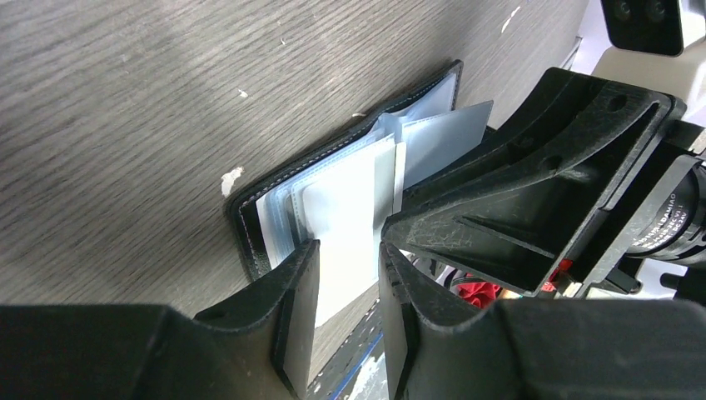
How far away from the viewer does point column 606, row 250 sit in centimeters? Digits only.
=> 15.7
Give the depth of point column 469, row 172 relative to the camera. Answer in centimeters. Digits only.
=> 17.9
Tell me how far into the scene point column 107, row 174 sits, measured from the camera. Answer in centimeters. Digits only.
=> 8.2
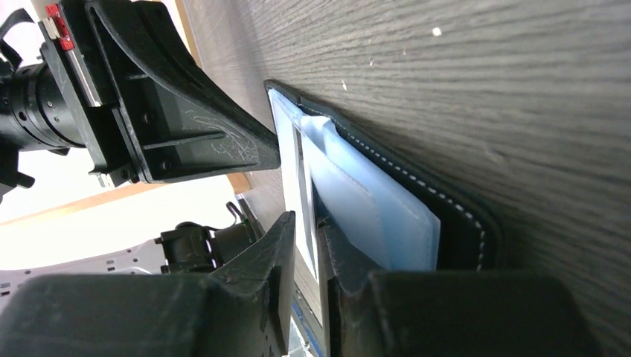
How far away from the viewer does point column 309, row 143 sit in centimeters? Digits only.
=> 12.3
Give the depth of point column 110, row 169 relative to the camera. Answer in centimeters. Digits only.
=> 17.8
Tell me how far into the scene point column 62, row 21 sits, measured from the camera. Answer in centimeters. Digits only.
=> 15.2
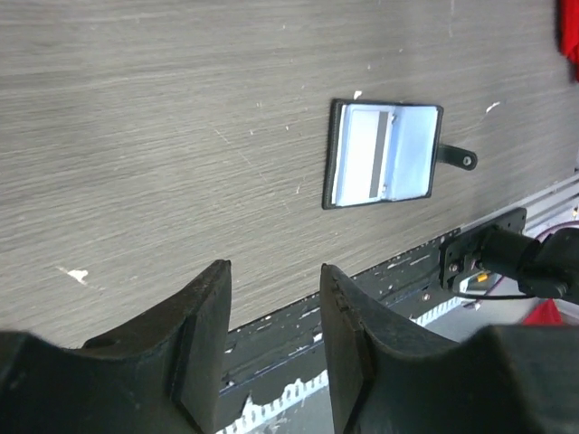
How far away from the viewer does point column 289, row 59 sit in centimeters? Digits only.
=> 31.6
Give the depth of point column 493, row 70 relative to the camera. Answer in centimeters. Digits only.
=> 47.6
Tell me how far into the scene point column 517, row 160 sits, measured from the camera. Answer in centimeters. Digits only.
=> 56.8
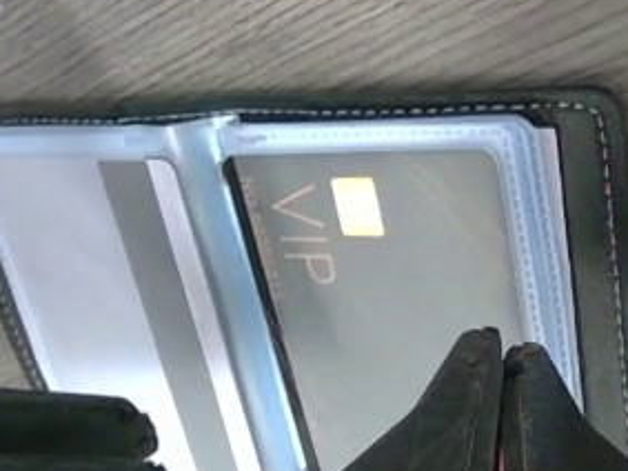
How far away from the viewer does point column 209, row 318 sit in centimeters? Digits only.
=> 20.4
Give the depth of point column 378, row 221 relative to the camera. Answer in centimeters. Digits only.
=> 17.7
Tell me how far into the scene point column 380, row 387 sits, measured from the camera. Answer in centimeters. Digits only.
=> 19.2
